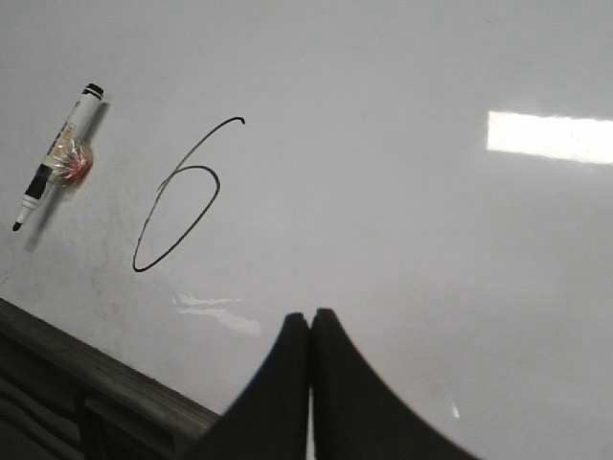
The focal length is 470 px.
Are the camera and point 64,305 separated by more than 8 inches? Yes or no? yes
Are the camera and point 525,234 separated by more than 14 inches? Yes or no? no
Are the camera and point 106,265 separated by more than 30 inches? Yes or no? no
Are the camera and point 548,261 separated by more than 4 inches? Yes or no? yes
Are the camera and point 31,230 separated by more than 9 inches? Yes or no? yes
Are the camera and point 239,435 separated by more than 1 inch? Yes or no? yes
